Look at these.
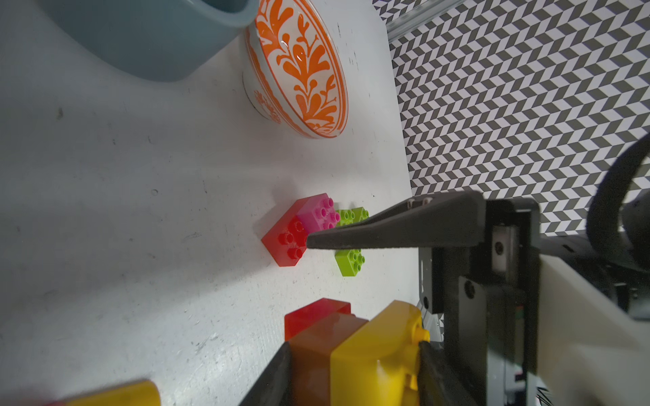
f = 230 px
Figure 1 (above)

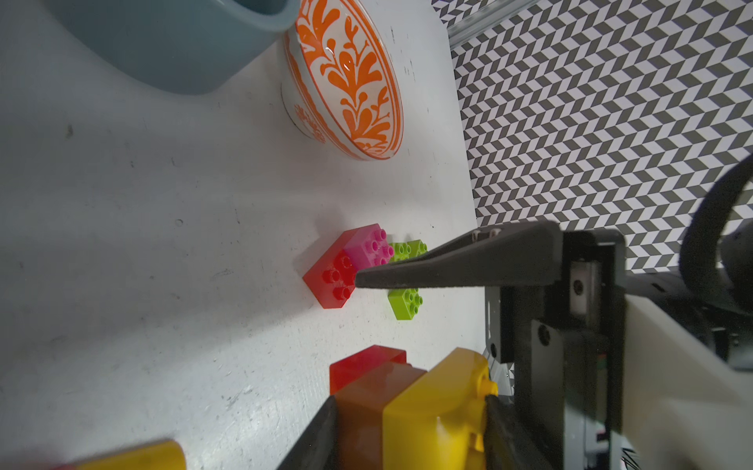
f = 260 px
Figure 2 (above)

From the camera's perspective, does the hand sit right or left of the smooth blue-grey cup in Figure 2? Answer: right
